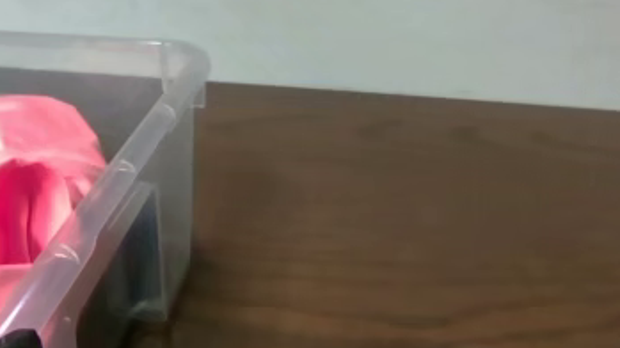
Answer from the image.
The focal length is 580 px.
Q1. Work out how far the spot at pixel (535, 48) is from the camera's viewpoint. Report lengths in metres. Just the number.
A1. 0.566

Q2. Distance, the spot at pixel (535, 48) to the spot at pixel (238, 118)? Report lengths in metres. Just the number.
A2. 0.301

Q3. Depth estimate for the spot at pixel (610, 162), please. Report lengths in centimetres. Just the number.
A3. 50.1

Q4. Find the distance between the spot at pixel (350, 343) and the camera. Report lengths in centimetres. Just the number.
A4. 31.7

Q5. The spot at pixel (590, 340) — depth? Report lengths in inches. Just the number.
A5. 12.7

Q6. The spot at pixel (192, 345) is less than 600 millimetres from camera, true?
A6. yep

